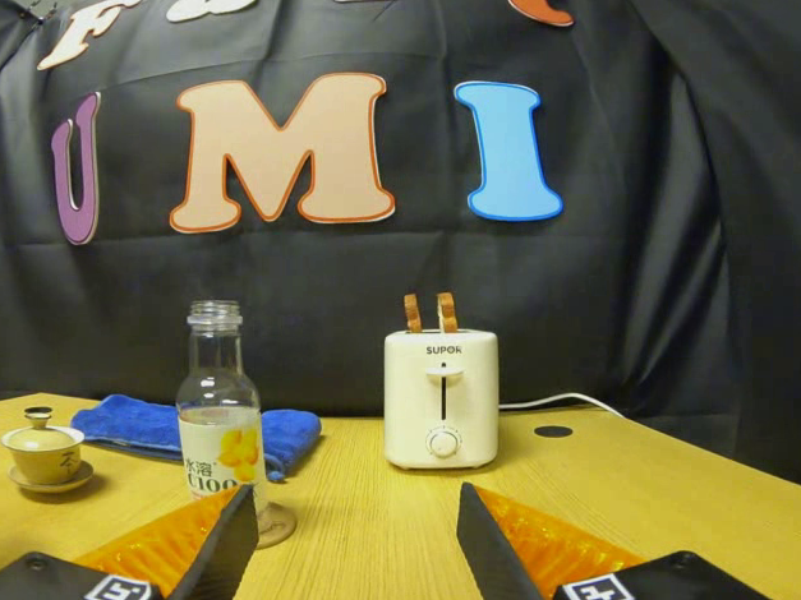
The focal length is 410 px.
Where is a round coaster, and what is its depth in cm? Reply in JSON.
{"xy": [276, 521], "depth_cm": 31.5}
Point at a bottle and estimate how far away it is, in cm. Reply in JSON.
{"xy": [219, 404], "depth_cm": 27.8}
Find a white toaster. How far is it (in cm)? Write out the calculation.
Position in the image: (441, 406)
Edge pixels: (385, 398), (497, 398)
Apparent span = 497 - 385 = 112 px
True span ≈ 12.6 cm
Depth = focal length · true span / apparent span = 410 · 12.6 / 112 = 46.1 cm
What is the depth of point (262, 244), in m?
0.66
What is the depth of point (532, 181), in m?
0.64
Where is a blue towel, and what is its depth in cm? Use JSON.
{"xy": [128, 423], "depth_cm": 47.1}
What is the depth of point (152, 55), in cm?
64.4
